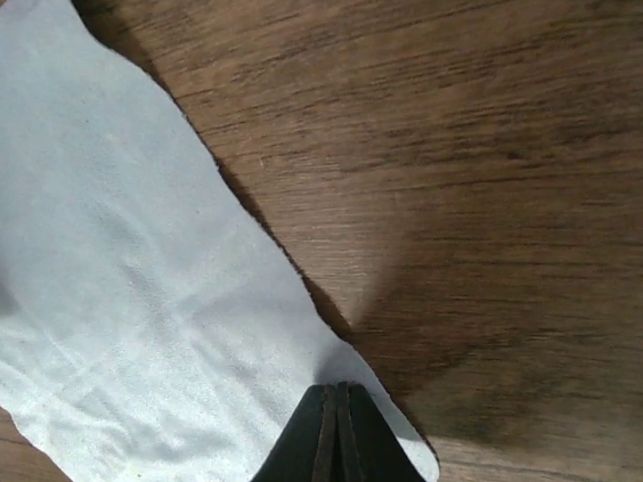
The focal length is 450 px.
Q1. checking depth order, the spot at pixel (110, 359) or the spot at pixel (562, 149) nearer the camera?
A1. the spot at pixel (562, 149)

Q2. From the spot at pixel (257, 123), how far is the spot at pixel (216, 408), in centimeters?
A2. 7.2 cm

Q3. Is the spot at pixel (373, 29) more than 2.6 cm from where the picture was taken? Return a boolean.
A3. true

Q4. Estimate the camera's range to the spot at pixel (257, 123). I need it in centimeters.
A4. 7.8 cm

